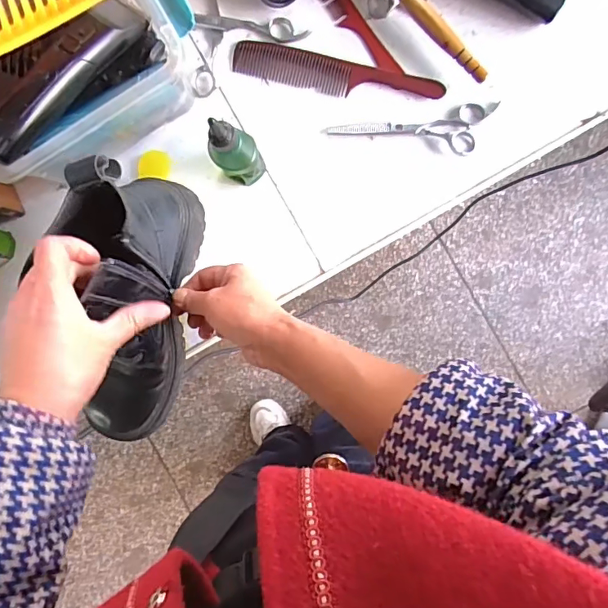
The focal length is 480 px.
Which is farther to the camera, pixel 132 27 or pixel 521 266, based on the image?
pixel 521 266

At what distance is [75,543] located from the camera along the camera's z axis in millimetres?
1287

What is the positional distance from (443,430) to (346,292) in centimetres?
97.8

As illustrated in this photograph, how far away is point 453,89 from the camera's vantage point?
0.468 m

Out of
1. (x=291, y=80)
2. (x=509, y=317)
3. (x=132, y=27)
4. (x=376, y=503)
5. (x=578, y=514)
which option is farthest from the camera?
(x=509, y=317)

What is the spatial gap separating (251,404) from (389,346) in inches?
15.27

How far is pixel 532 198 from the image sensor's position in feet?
4.085

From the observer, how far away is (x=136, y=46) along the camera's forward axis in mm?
433

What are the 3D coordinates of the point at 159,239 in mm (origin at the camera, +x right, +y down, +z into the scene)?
(-118, -52, 391)

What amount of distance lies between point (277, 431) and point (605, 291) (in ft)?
3.009

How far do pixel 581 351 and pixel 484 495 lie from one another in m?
1.168

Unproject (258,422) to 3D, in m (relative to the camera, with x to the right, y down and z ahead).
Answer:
(-0.114, 0.298, 1.199)

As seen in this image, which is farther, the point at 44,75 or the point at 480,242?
the point at 480,242

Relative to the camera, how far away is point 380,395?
309 millimetres

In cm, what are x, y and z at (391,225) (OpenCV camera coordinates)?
(8.7, -7.7, 47.3)

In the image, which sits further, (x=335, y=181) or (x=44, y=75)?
(x=335, y=181)

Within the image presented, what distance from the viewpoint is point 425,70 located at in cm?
47.0

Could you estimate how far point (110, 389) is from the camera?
1.433ft

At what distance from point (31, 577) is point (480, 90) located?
1.712 ft

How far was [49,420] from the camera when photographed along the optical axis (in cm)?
28.6

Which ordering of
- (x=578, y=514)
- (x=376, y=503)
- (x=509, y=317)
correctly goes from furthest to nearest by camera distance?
(x=509, y=317), (x=578, y=514), (x=376, y=503)

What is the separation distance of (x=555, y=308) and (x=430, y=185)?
0.932 meters

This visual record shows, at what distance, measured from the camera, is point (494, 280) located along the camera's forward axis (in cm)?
123.7
